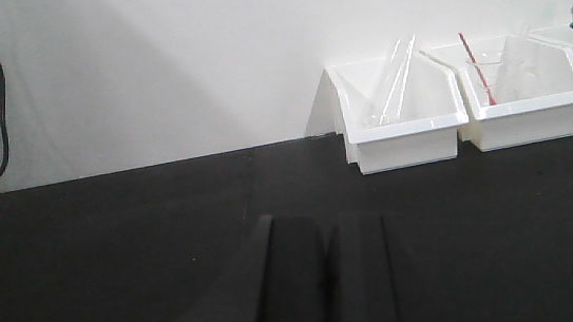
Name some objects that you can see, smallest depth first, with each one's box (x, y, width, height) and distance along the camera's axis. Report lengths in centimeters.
white plastic bin: [326, 55, 143, 119]; 74.2 cm
clear glass beaker: [466, 52, 38, 55]; 85.7 cm

